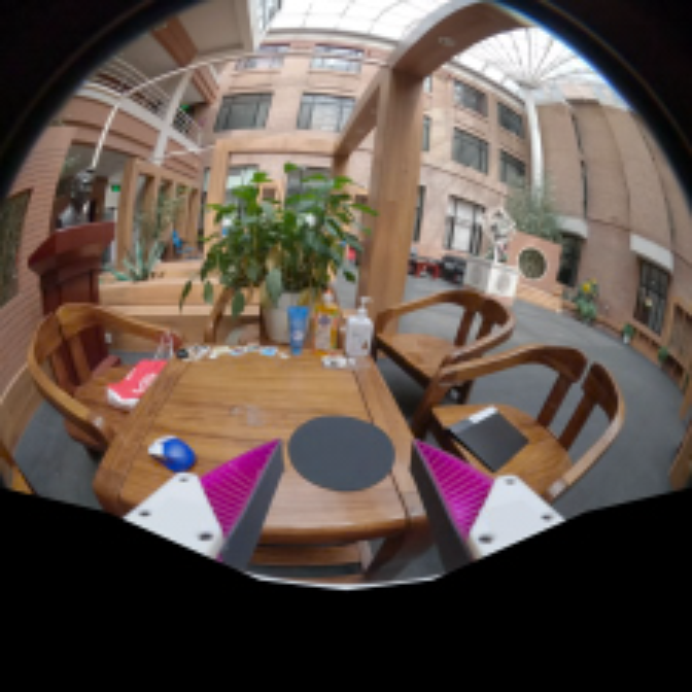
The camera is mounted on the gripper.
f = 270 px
Prompt: Point to the small blue mouse.
Response: column 174, row 455

Prompt: Tell me the distance from the viewpoint to point column 393, row 298. Use a full sentence.
Response: The camera is separated from point column 393, row 298 by 2.015 m.

Prompt: Which is more close to camera, the wooden table near column 264, row 403 or point column 458, row 508? Use a full sentence.
Response: Comparing the wooden table near column 264, row 403 with point column 458, row 508, the nearer to the camera is point column 458, row 508.

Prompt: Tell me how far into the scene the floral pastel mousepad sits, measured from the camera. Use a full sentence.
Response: I'd need a view that shows the floral pastel mousepad, and this one doesn't.

